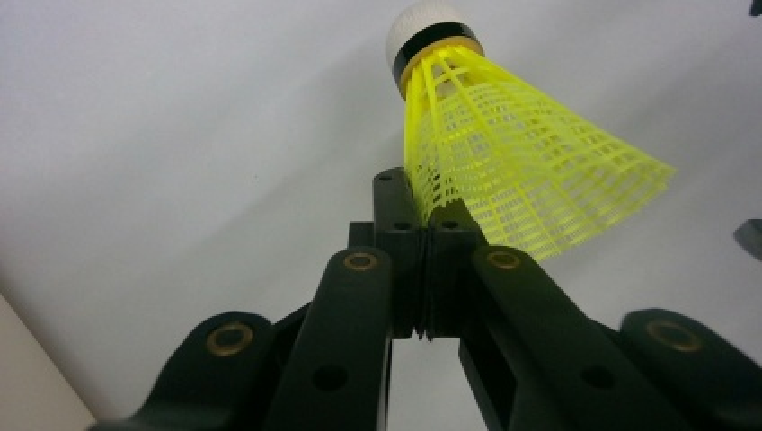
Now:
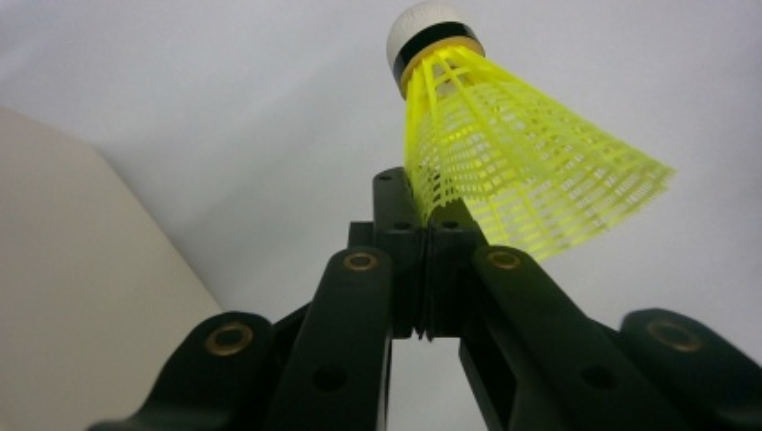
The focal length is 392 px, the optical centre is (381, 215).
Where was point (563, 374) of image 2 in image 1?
on the gripper
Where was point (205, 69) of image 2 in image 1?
[94, 74]
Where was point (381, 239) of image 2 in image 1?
on the gripper
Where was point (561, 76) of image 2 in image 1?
[581, 83]
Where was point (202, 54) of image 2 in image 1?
[89, 54]
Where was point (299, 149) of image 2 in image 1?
[222, 185]
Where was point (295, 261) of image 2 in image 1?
hidden
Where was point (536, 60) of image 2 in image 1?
[547, 61]
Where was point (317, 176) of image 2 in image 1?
[246, 222]
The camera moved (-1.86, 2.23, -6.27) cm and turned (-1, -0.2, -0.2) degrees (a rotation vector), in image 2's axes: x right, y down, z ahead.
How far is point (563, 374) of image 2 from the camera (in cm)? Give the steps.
In image 1: it moves with the camera, so can't triangulate
Depth by eye ~ 5.1 cm
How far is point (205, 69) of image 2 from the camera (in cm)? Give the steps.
In image 1: (94, 74)
Lens distortion: small
Without the rotation = (94, 74) rotated by (1, 0.2, 0.2) degrees = (95, 66)
Disparity in x = 95 - 205 = -110 px
Pixels from centre = 95 - 381 = -286 px
Depth = (focal length * move right - pixels from centre * move ahead) / disparity = (392 * (-1.86) - (-286) * (-6.27)) / (-110) = (-729.12 - 1793.22) / (-110) = -2522.34 / (-110) = 22.9 cm
